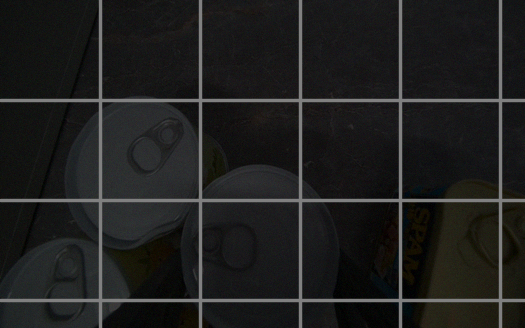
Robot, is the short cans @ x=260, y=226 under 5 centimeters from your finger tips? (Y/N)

Y

